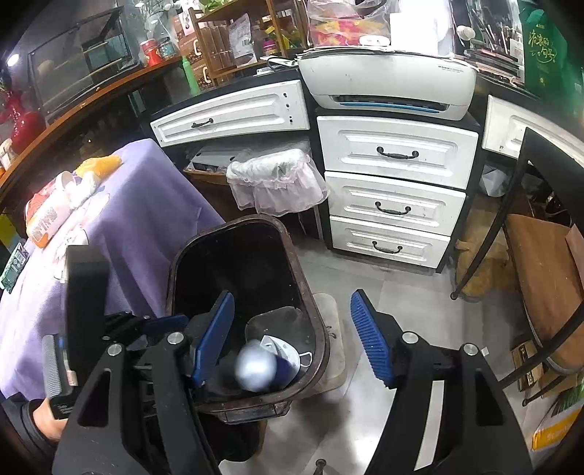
Query: depth from camera for point (350, 364)
Measure in inches. Digits only.
Result: 25.1
Query: Work out how far point (297, 383) is from the camera's viewpoint. Measure in inches. Digits only.
Result: 7.6
Query: Need depth of point (195, 126) from the camera. Measure in inches. Digits only.
Result: 27.0
Query: As seen in the photo, which lies farther from the camera: point (297, 388) or point (258, 166)?
Result: point (258, 166)
Query: For this image, determine the depth of point (220, 329). Measure in inches. Digits only.
Result: 3.4
Query: Any idea how far point (350, 364) is from point (344, 298) in inches? Digits only.
Result: 10.1
Query: Estimate depth: point (344, 298). Measure in inches. Digits only.
Result: 31.9
